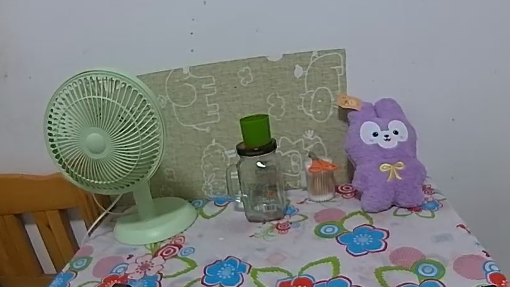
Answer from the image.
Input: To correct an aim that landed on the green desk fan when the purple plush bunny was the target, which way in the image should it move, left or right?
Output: right
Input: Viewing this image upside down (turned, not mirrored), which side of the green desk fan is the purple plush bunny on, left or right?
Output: left
